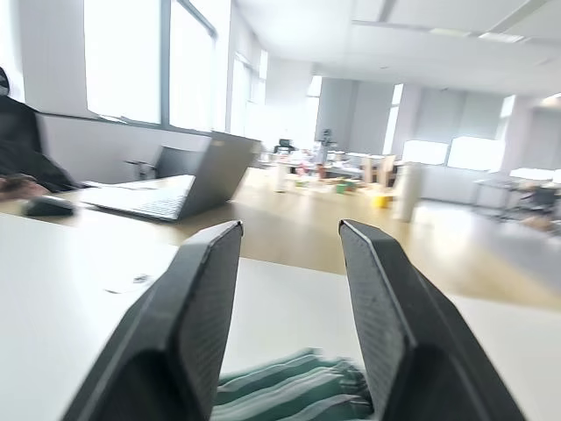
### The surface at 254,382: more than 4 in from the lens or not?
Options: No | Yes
Yes

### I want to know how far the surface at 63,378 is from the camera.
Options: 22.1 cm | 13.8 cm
22.1 cm

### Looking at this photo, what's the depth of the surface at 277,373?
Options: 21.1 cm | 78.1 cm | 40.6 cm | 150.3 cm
21.1 cm

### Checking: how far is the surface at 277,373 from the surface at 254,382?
2.0 cm

